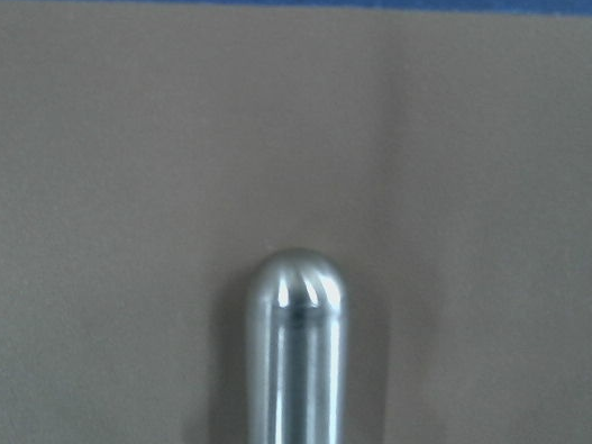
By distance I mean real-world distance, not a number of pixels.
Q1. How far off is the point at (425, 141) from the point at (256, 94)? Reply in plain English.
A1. The point at (425, 141) lies at a distance from the point at (256, 94) of about 4.2 cm.

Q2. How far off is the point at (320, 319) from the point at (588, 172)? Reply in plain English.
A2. The point at (320, 319) lies at a distance from the point at (588, 172) of about 7.5 cm.

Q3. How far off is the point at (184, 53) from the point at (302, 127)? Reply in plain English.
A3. The point at (184, 53) lies at a distance from the point at (302, 127) of about 3.2 cm.

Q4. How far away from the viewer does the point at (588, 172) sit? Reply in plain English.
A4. The point at (588, 172) lies at roughly 13.1 cm from the camera.

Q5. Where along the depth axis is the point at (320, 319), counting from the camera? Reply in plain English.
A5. The distance from the camera to the point at (320, 319) is 12.6 cm.

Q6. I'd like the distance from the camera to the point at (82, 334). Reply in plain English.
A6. Measured from the camera, the point at (82, 334) is 13.6 cm away.

